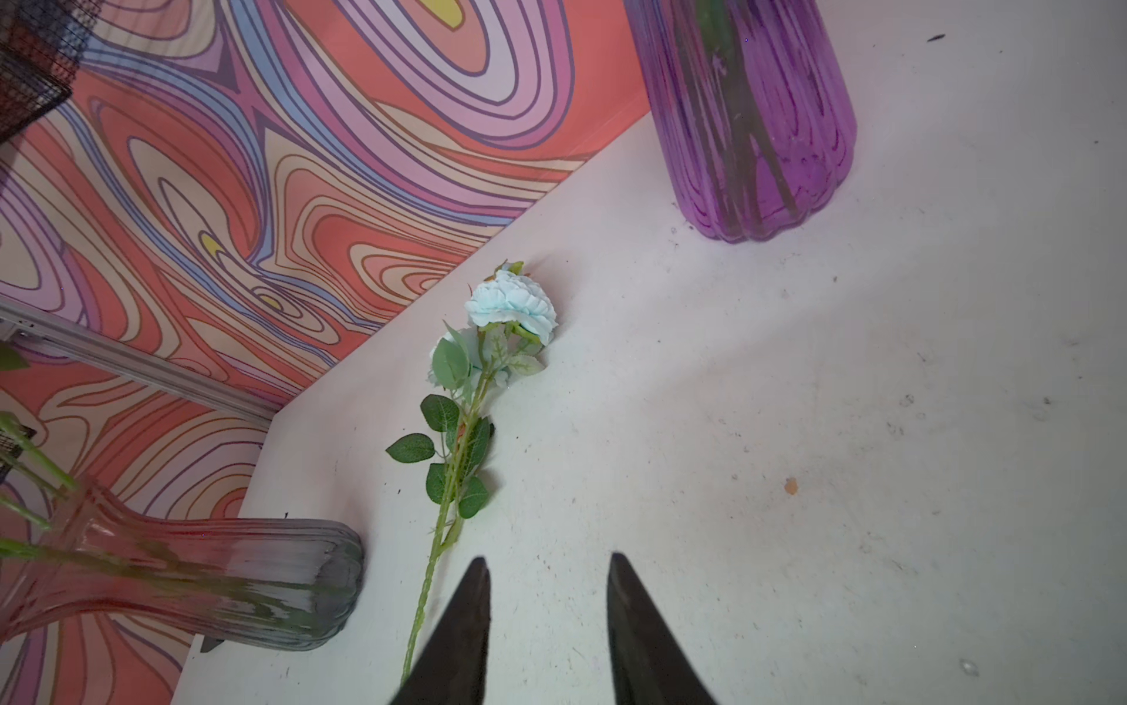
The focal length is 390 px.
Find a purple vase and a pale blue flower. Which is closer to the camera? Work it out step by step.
Purple vase: pixel (749, 98), depth ~ 20.8 cm
Pale blue flower: pixel (510, 297), depth ~ 31.9 cm
Depths: 20.8 < 31.9
Closer: purple vase
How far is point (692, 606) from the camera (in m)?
0.202
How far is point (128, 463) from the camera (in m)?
0.636
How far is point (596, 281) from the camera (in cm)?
35.8
